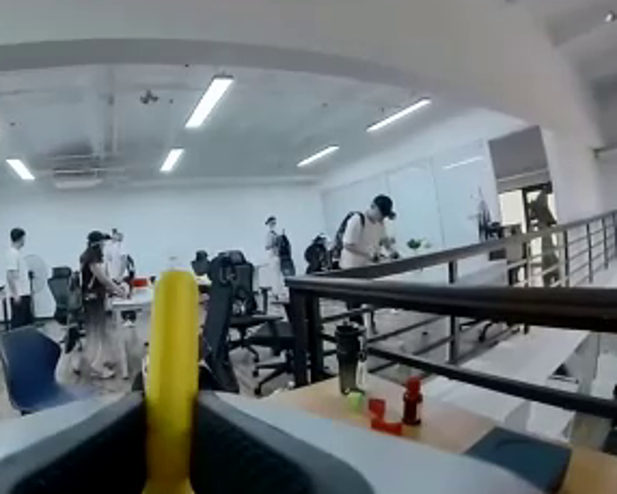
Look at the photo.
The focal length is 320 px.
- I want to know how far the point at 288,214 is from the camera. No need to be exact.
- 582 cm
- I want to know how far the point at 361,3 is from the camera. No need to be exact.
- 193 cm
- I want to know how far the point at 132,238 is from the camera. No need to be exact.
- 452 cm
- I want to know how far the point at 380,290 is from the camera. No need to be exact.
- 117 cm
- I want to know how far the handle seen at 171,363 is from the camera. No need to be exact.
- 10 cm
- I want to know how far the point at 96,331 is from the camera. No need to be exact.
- 272 cm
